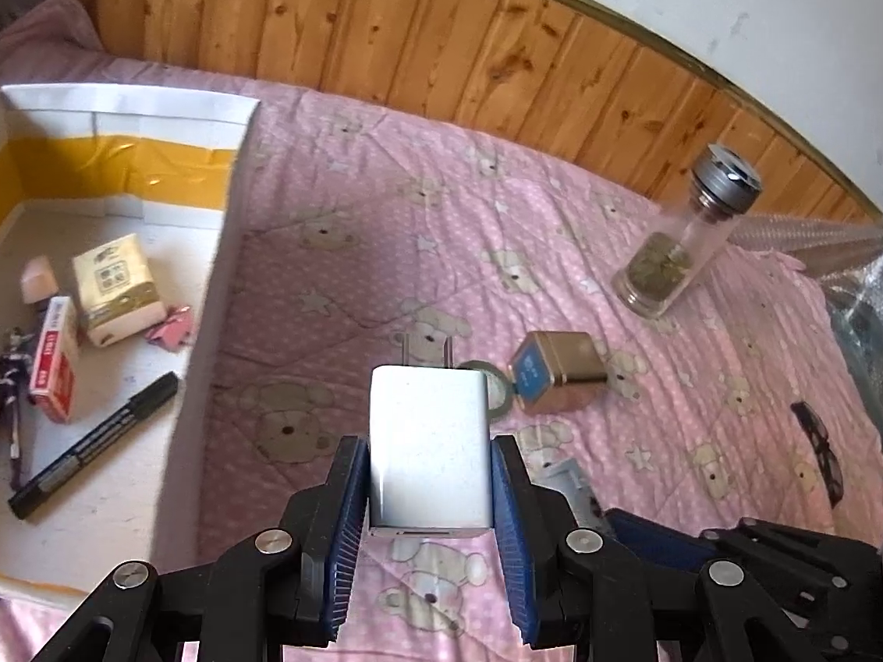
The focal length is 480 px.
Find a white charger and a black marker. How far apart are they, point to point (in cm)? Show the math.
White charger: pixel (427, 448), depth ~ 11.2 cm
Black marker: pixel (93, 447), depth ~ 21.6 cm
Gap across the image ~ 18.7 cm
Depth gap = 21.6 - 11.2 = 10.4 cm
Total distance = sqrt(gap across the image**2 + depth gap**2) = sqrt(18.7**2 + 10.4**2) = 21.4 cm
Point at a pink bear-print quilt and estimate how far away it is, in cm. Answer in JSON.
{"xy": [398, 244], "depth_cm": 41.3}
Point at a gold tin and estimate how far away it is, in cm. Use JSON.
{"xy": [558, 370], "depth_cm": 31.4}
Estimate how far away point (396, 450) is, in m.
0.11
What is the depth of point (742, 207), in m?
0.36
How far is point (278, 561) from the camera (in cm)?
7.4
